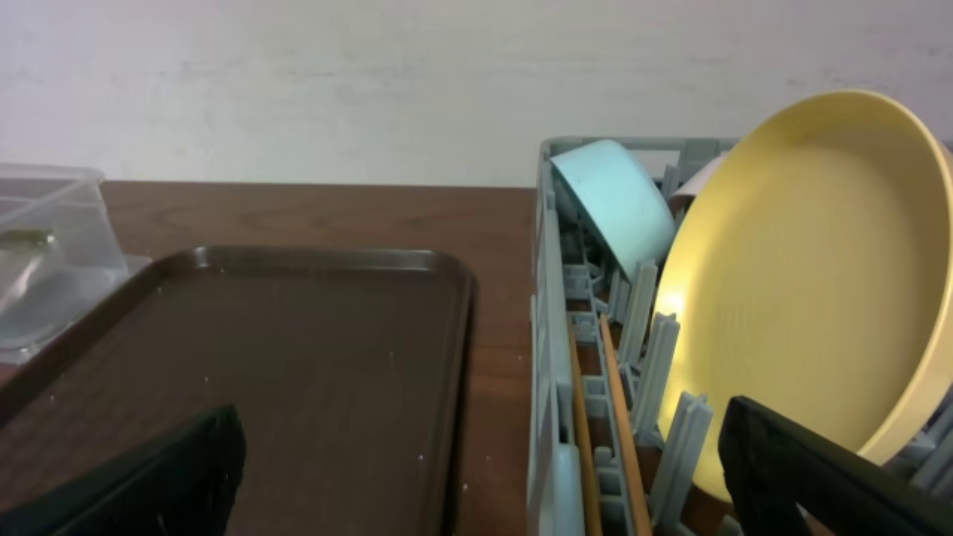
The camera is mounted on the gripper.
To aim the TCP right at the grey rack at pixel x=554, y=459, is that up or down in the image? Tell me briefly.
Answer: Down in the wrist-cam view.
Say how far the tool tip is from the brown tray at pixel x=308, y=335. Tell me briefly.
Answer: That's about 30.3 centimetres.
How far forward, along the gripper's axis, is the grey rack at pixel x=554, y=459 from the tips of the jaws? Tell me briefly.
Answer: That'd be 5.0 centimetres.
